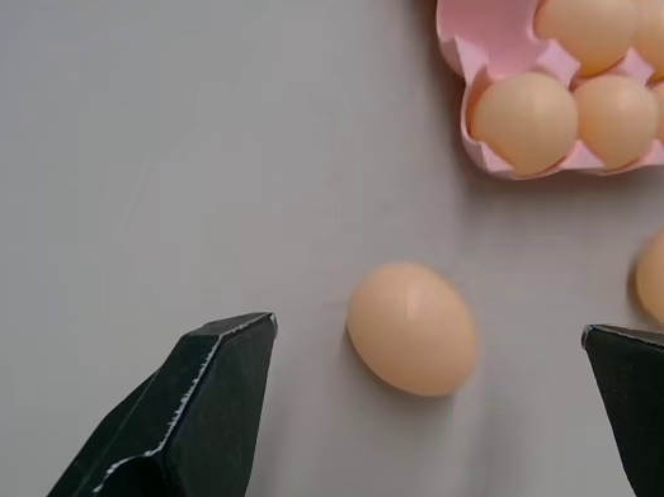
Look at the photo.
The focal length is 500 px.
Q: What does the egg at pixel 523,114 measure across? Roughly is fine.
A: 4cm
